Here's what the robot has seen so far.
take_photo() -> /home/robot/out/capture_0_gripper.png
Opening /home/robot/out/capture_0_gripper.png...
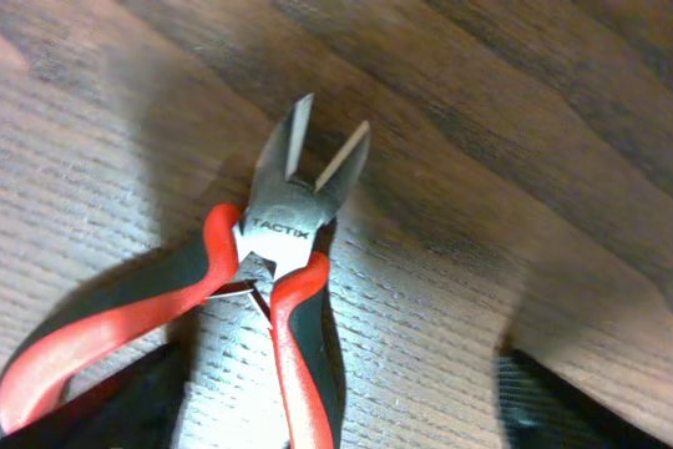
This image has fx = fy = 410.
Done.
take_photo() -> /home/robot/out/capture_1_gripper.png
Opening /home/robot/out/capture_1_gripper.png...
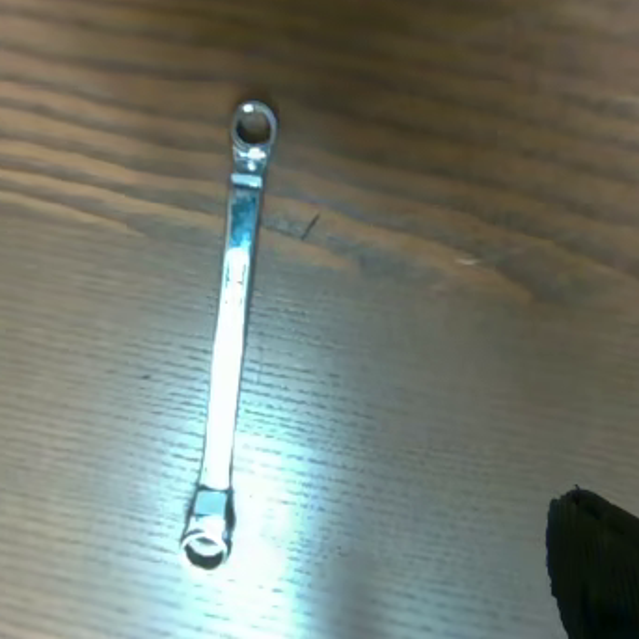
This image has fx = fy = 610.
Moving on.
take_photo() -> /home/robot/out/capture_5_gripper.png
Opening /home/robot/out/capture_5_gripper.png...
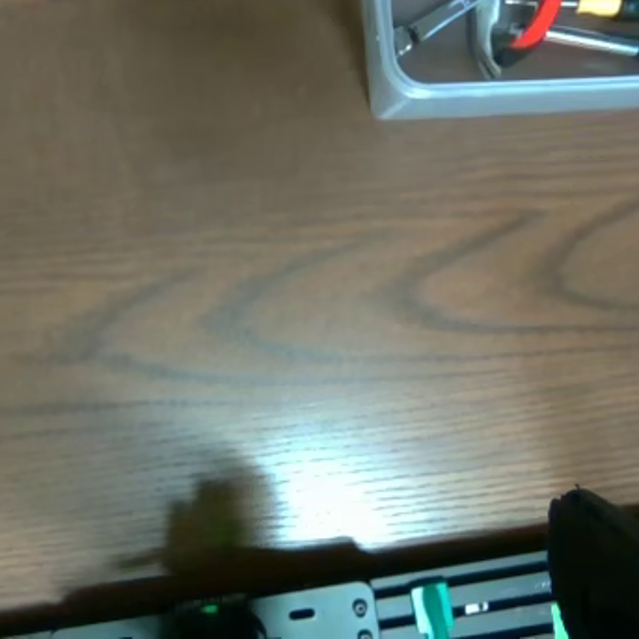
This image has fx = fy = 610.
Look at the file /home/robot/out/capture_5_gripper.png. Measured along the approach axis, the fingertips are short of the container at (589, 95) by 25.9 cm.
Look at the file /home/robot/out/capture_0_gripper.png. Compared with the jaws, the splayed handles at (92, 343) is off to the left.
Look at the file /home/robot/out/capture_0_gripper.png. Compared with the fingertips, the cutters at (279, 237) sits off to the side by 1.0 cm to the left.
